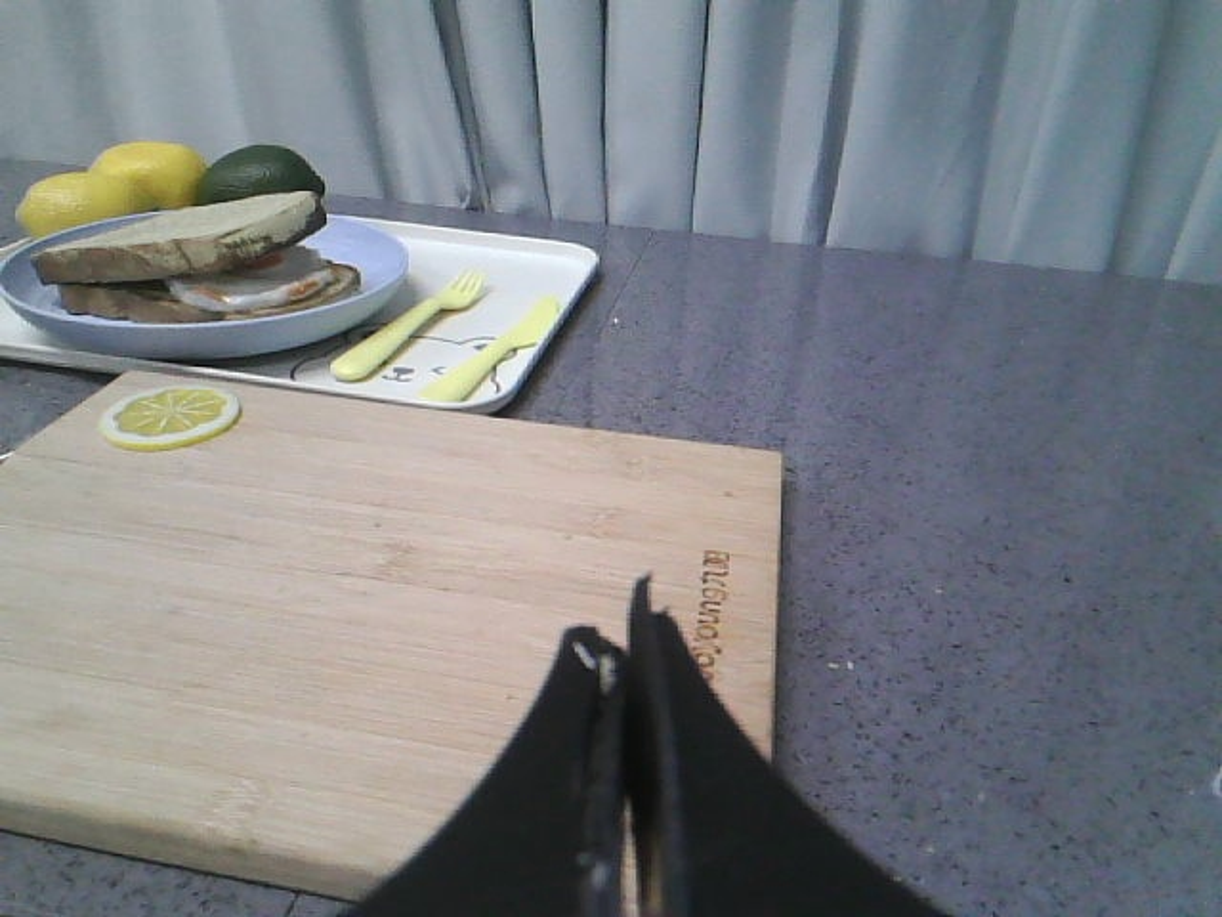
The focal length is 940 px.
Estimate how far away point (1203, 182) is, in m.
0.68
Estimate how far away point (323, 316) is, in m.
0.52
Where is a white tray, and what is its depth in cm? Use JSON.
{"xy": [524, 268], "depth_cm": 67.8}
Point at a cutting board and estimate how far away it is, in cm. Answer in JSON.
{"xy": [281, 629], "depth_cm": 32.2}
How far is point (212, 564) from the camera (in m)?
0.35
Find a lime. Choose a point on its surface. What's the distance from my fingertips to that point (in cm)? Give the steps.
Where the fingertips would meet: pixel (628, 694), depth ≈ 11.7 cm
Lime: pixel (264, 167), depth ≈ 66.6 cm
Ahead = object depth - fingertip depth = 66.6 - 11.7 = 54.9 cm
Right of the fingertips ≈ -24.2 cm
Down from the fingertips ≈ -22.1 cm
Total distance = sqrt(ahead^2 + right^2 + down^2) = sqrt(54.9^2 + (-24.2)^2 + (-22.1)^2) = 63.9 cm
